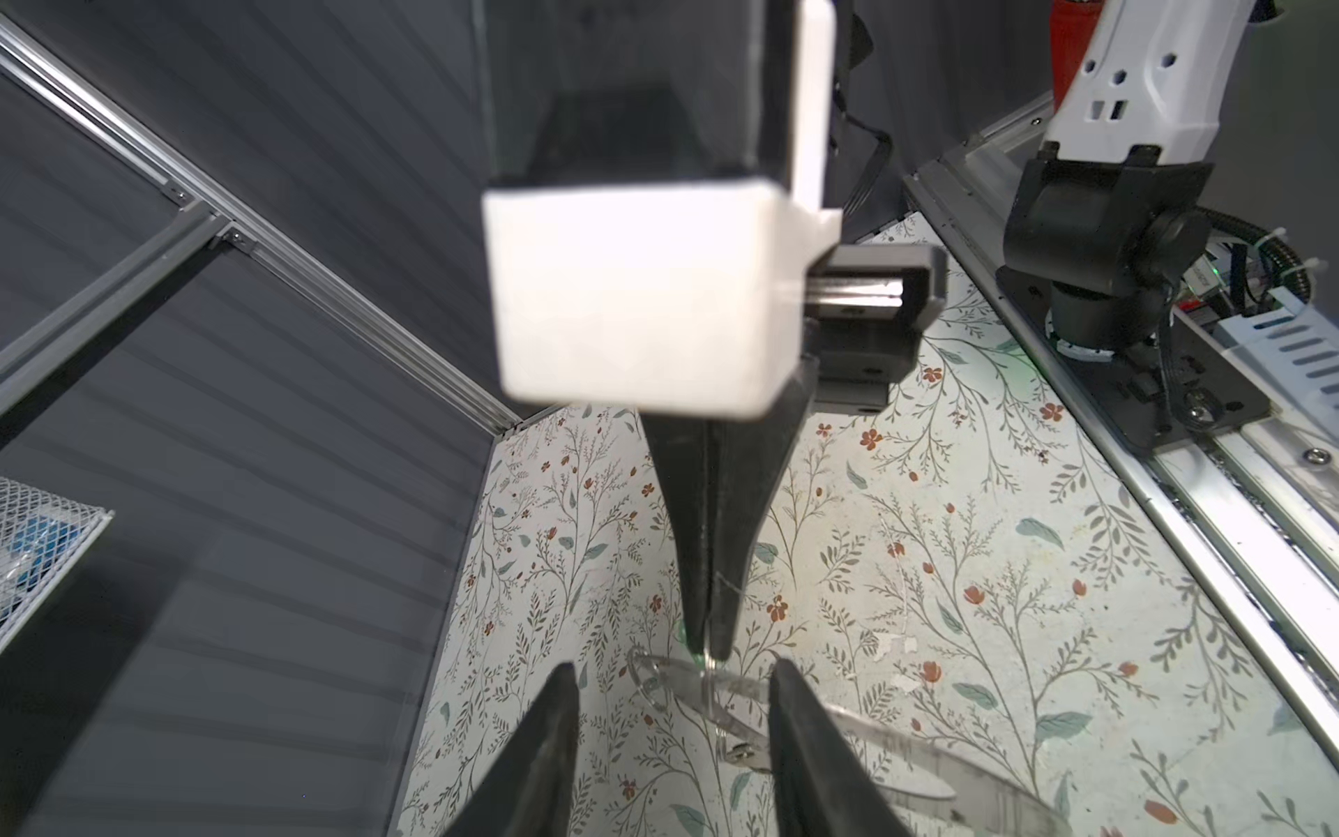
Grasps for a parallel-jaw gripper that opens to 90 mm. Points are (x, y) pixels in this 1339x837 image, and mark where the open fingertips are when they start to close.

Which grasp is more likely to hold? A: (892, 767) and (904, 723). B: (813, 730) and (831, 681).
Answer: A

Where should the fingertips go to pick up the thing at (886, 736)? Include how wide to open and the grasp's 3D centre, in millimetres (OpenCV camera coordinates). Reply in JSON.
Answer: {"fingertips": [[868, 762], [882, 705]], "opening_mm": 33, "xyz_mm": [135, 193, 309]}

